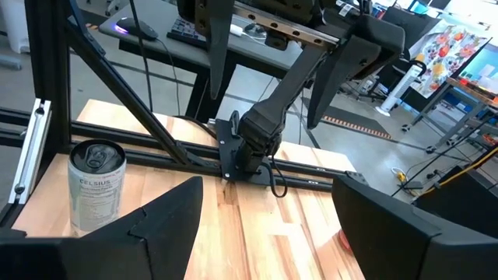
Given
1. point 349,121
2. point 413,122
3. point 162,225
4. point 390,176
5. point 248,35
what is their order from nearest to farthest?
1. point 162,225
2. point 248,35
3. point 390,176
4. point 349,121
5. point 413,122

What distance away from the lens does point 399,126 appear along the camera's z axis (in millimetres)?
4169

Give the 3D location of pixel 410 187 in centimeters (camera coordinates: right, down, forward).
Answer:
(165.5, 45.7, 251.8)

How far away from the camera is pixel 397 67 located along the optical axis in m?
4.218

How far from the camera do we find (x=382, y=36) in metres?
0.197

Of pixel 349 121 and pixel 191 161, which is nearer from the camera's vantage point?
pixel 191 161

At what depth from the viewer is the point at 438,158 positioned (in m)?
3.206

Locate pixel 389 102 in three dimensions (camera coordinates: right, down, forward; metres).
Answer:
(2.458, -0.681, 4.301)

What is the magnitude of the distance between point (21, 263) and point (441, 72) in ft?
17.401

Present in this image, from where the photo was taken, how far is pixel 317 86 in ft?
0.717

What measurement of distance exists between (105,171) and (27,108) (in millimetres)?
1787

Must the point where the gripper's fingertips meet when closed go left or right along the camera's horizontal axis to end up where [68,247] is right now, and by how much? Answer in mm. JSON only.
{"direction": "left", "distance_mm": 36}

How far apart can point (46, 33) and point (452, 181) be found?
2.601m

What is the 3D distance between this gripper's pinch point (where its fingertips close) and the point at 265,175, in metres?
0.471

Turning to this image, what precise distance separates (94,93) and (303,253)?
1957 millimetres

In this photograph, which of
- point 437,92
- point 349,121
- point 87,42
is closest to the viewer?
point 87,42

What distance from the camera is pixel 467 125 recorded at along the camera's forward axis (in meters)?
3.552

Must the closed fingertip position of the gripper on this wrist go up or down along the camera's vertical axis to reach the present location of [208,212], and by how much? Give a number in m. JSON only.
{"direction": "down", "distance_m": 0.111}

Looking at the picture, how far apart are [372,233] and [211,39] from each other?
0.168m

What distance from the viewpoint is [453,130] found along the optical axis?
3.486m

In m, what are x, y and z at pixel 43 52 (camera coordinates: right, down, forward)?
(-0.269, -0.119, 0.329)

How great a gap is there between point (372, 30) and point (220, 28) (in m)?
0.118

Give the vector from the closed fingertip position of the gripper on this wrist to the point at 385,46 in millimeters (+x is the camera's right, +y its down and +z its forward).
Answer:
(101, -95, 91)

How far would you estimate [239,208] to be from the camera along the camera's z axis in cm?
49.9

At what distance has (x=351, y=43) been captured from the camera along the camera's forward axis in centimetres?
19.6

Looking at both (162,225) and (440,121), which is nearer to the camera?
(162,225)
